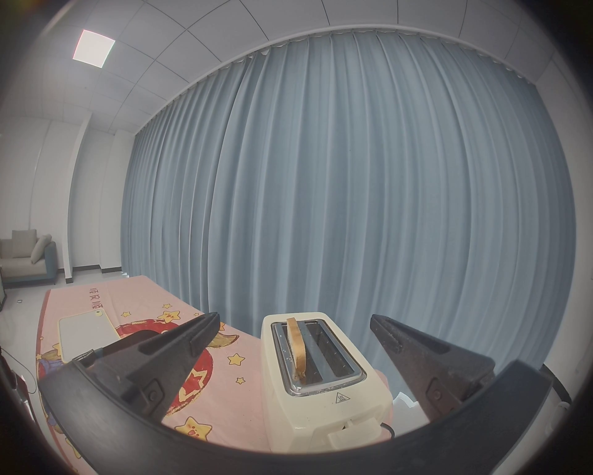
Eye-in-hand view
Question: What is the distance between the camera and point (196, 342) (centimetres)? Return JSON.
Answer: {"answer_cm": 6.5}

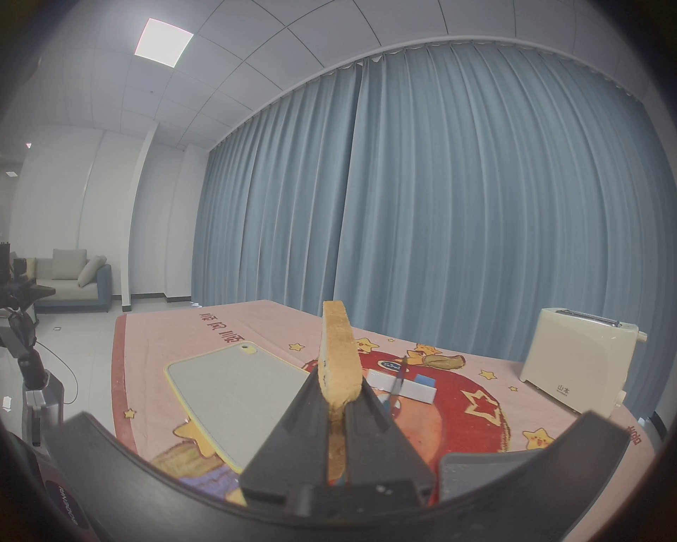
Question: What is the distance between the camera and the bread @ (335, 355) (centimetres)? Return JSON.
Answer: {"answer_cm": 7.2}

